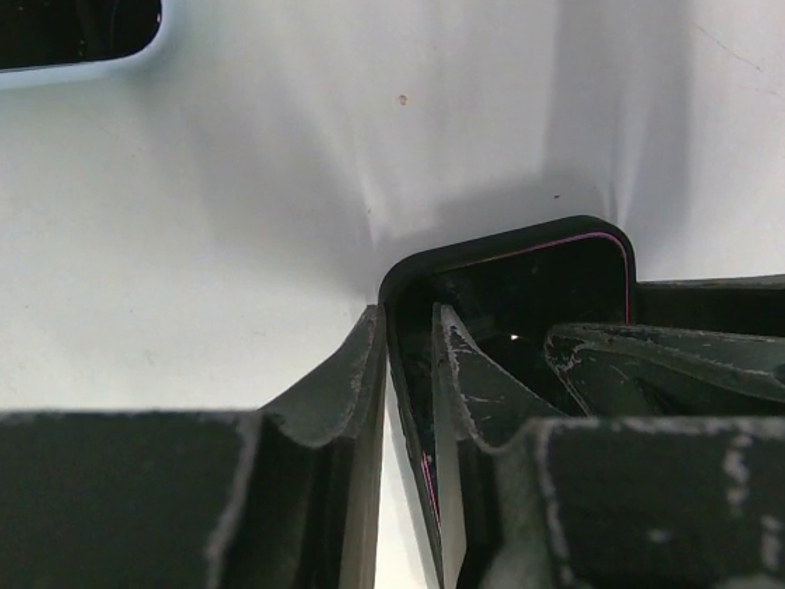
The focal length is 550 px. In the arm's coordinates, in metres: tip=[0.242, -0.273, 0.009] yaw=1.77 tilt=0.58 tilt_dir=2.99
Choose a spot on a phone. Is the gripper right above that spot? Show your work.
Phone: at (517, 283)
Going straight down, the gripper lands at: (410, 321)
Offset right in the image ≈ 0.029 m
Offset up in the image ≈ 0.011 m
Image right, in the arm's axes = (cos(yaw), sin(yaw)) = (cos(1.77), sin(1.77)) = (-0.198, 0.980)
Image up, in the arm's axes = (-sin(yaw), cos(yaw)) = (-0.980, -0.198)
Move = offset right × image right + offset up × image up = 0.029 × (-0.198, 0.980) + 0.011 × (-0.980, -0.198) = (-0.017, 0.026) m
New position = tip + move = (0.242, -0.273) + (-0.017, 0.026) = (0.225, -0.247) m
Distance to move = √((-0.017)² + 0.026²) = 0.031 m
Lined up (within 0.02 m)? 0.031 ≥ 0.02, so no
